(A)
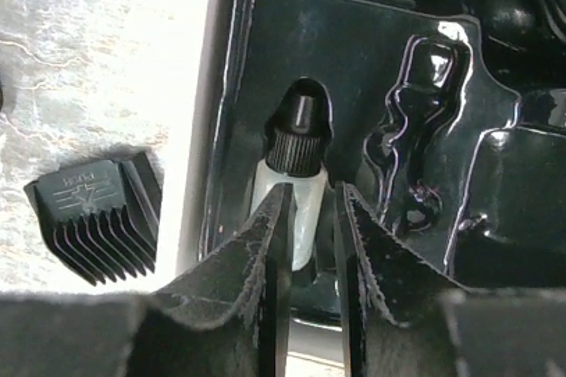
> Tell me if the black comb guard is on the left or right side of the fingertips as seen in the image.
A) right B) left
B
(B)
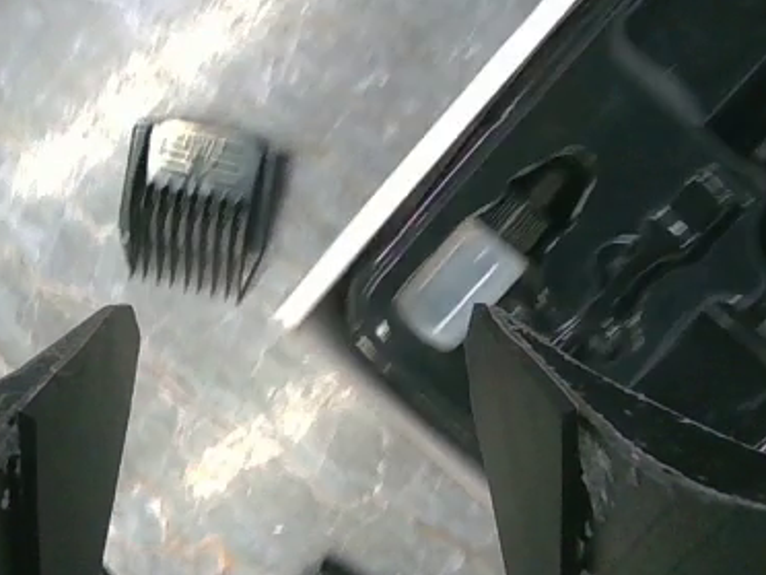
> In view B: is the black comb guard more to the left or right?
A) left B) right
A
